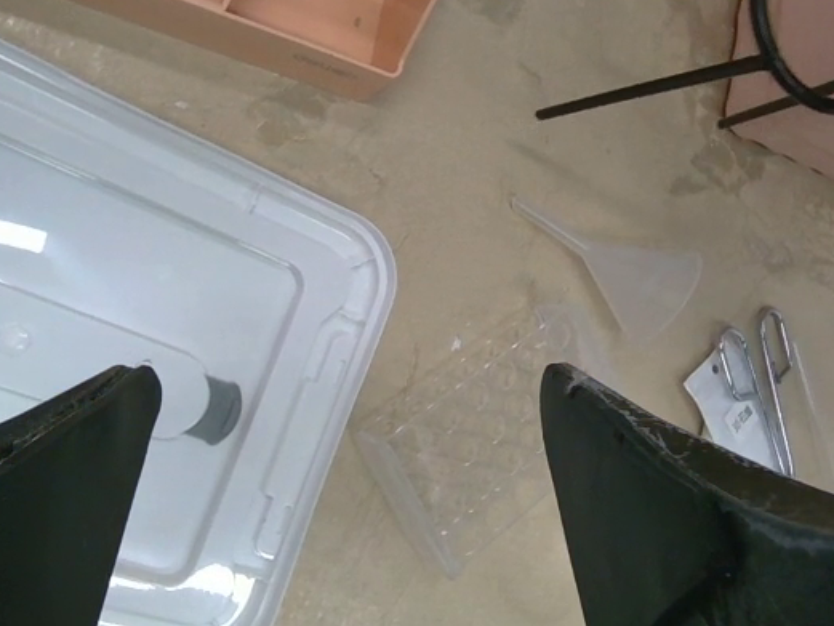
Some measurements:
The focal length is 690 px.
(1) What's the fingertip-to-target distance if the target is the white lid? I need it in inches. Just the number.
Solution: 8
